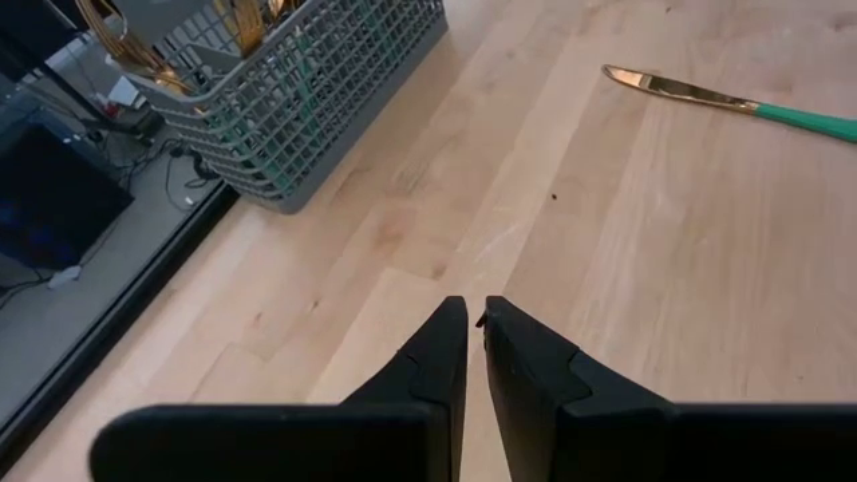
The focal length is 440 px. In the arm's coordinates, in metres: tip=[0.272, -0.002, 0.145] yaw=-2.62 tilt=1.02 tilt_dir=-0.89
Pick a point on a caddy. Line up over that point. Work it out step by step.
Caddy: pixel (309, 94)
Spot straight below the gripper: (527, 455)
Gap right in the picture ≈ -0.147 m
Gap up in the picture ≈ 0.285 m
Picture right, in the arm's axes = (cos(yaw), sin(yaw)) = (cos(-2.62), sin(-2.62)) = (-0.867, -0.498)
Picture up, in the arm's axes = (-sin(yaw), cos(yaw)) = (0.498, -0.867)
Move = gap right × picture right + gap up × picture up = -0.147 × (-0.867, -0.498) + 0.285 × (0.498, -0.867) = (0.269, -0.174) m
Goal = tip + move = (0.272, -0.002) + (0.269, -0.174) = (0.541, -0.176) m
Length of the move = √(0.269² + (-0.174)²) = 0.320 m
Lined up before moving (within 0.02 m)? 0.320 ≥ 0.02, so no
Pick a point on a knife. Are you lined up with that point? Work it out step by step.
Knife: pixel (723, 99)
Spot straight below the gripper: (527, 455)
Gap right in the picture ≈ 0.180 m
Gap up in the picture ≈ 0.235 m
Picture right, in the arm's axes = (cos(yaw), sin(yaw)) = (cos(-2.62), sin(-2.62)) = (-0.867, -0.498)
Picture up, in the arm's axes = (-sin(yaw), cos(yaw)) = (0.498, -0.867)
Move = gap right × picture right + gap up × picture up = 0.180 × (-0.867, -0.498) + 0.235 × (0.498, -0.867) = (-0.039, -0.293) m
Goal = tip + move = (0.272, -0.002) + (-0.039, -0.293) = (0.233, -0.295) m
Length of the move = √((-0.039)² + (-0.293)²) = 0.296 m
Lined up (within 0.02 m)? 0.296 ≥ 0.02, so no
